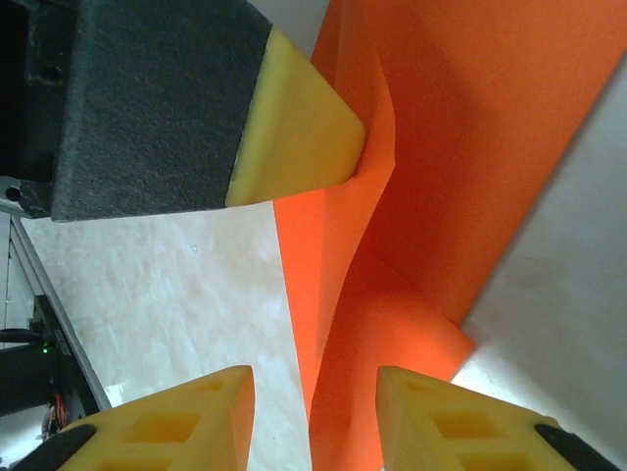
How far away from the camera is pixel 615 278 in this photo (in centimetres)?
8.6

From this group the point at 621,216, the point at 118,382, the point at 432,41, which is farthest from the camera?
the point at 118,382

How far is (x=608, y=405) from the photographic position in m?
0.088

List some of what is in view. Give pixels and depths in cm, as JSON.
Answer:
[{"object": "paper", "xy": [470, 129], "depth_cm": 10.7}]

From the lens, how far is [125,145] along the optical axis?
0.222 ft

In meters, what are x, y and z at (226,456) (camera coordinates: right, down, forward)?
(-0.016, 0.039, 0.068)

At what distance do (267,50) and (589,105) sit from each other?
0.245 ft

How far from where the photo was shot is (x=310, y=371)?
14.9 cm

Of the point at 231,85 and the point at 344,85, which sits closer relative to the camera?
the point at 231,85

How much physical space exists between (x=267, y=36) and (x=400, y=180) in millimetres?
67

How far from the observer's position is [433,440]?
6.0cm

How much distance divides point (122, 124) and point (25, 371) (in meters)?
0.403

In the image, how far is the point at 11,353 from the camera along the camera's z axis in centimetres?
36.3

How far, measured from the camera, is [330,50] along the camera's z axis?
0.141 m

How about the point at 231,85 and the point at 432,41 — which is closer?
the point at 231,85

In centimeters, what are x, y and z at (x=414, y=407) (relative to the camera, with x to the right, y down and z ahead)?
(1.8, 3.0, 7.0)

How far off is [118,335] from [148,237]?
3.76 inches

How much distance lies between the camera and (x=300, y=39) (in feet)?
0.499
